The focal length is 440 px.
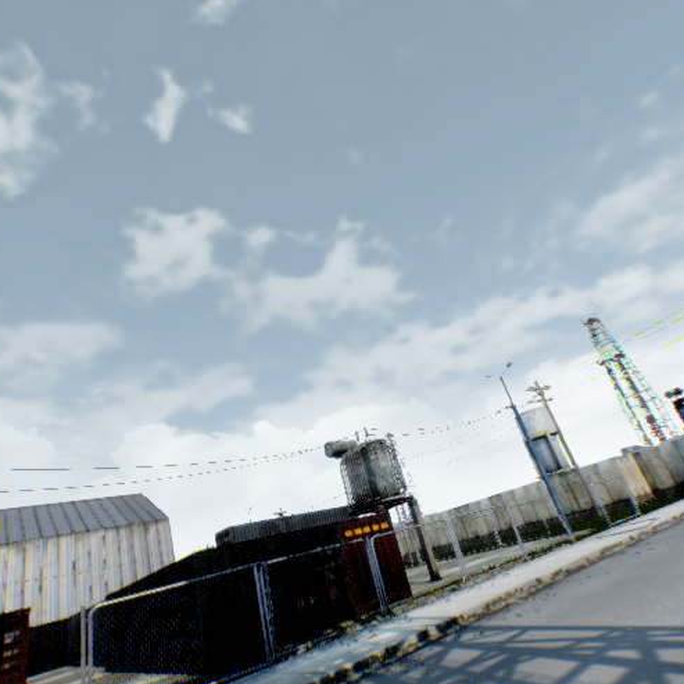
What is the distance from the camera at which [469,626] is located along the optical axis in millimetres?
9849

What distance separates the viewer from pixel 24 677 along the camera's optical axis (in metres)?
15.0

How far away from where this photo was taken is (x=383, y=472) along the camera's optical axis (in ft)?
68.8

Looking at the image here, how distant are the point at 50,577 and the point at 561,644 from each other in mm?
53183

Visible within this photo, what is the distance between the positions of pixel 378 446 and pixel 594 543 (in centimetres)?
950

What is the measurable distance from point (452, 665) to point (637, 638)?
280 centimetres

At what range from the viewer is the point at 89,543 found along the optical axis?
47.8 meters

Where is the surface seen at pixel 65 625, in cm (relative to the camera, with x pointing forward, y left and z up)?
(3243, 2044, -2109)

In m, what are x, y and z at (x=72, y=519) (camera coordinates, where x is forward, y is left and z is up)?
(51.89, 31.84, -21.25)

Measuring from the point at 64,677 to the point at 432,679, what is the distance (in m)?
24.2

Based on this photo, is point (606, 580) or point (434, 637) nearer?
point (434, 637)

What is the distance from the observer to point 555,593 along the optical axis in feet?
35.9

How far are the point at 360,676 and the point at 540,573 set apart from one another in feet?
25.0

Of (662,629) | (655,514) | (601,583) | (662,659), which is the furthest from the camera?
(655,514)

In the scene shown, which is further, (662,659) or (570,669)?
(570,669)

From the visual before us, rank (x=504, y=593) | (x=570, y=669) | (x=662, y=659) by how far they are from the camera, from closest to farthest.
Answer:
1. (x=662, y=659)
2. (x=570, y=669)
3. (x=504, y=593)

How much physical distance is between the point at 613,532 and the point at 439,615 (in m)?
13.1

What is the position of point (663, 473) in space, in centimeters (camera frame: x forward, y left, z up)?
(3235, -2319, -968)

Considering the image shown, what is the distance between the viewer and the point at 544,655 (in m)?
6.59

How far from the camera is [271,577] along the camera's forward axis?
13746 millimetres

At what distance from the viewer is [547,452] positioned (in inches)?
2116

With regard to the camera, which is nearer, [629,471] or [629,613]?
[629,613]

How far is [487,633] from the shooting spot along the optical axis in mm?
8804
